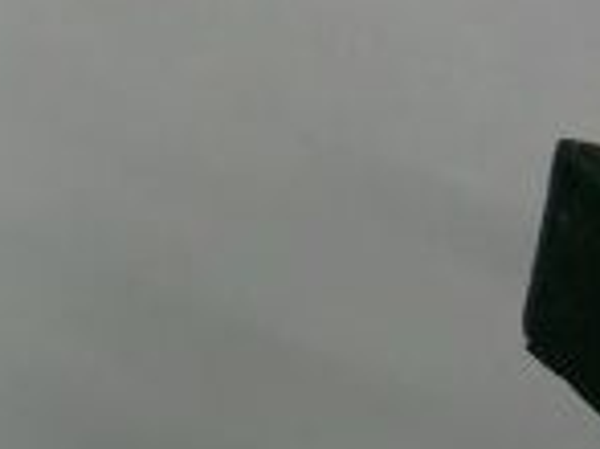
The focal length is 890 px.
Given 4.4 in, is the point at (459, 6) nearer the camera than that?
no
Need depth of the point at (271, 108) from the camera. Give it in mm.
206 mm
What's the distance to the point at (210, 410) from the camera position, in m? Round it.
0.17 m
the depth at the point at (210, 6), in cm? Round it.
21 cm
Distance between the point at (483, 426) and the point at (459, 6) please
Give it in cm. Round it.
11 cm
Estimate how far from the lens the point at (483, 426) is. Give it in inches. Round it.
7 in
